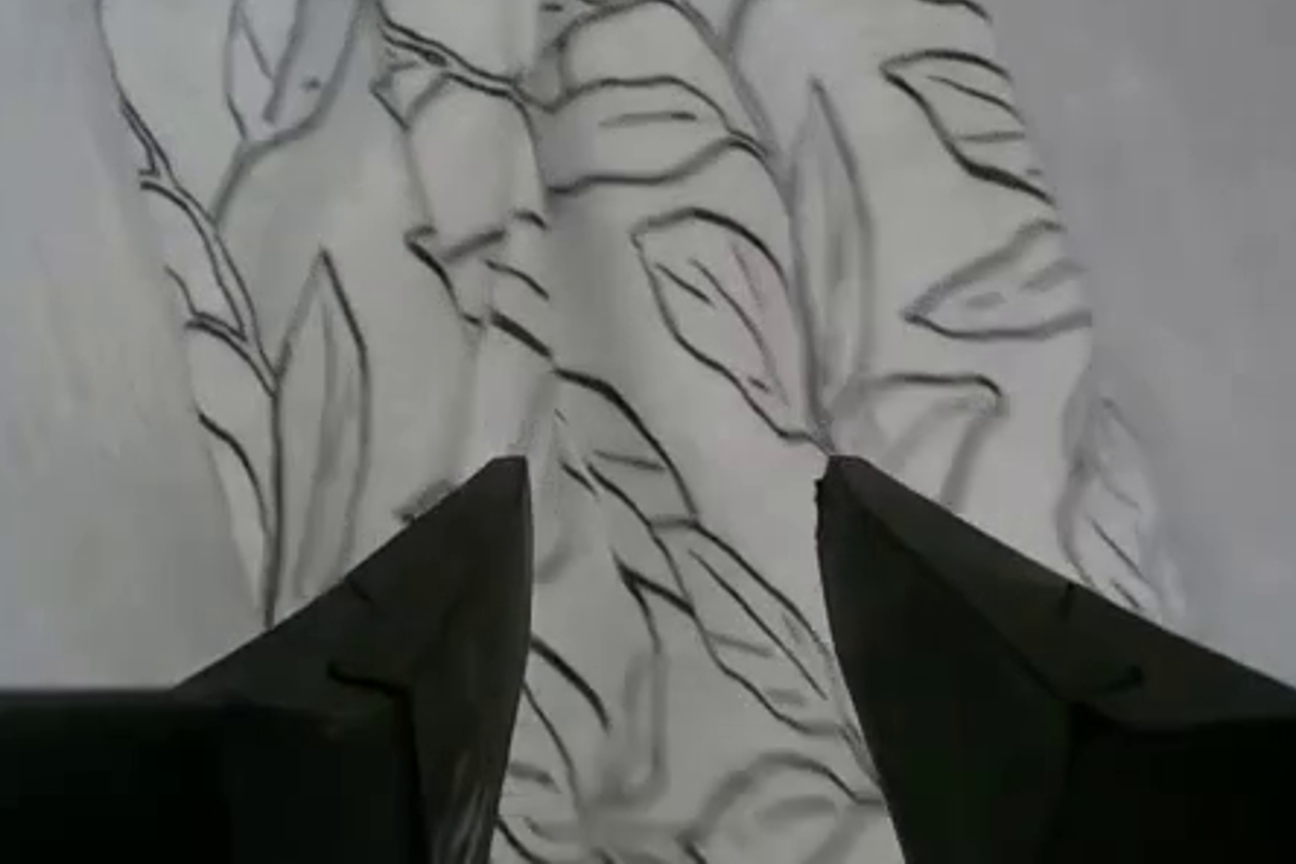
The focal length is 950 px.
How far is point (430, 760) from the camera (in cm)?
6.6
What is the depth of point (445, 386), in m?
0.171
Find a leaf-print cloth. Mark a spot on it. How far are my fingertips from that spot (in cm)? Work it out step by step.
Where the fingertips would meet: pixel (673, 505), depth ≈ 10.9 cm
Leaf-print cloth: pixel (588, 164), depth ≈ 17.4 cm
Forward = object depth - fingertip depth = 17.4 - 10.9 = 6.5 cm
Right of the fingertips ≈ -0.9 cm
Down from the fingertips ≈ -5.1 cm
Total distance = sqrt(forward^2 + right^2 + down^2) = sqrt(6.5^2 + (-0.9)^2 + (-5.1)^2) = 8.3 cm
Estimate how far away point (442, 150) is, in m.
0.177
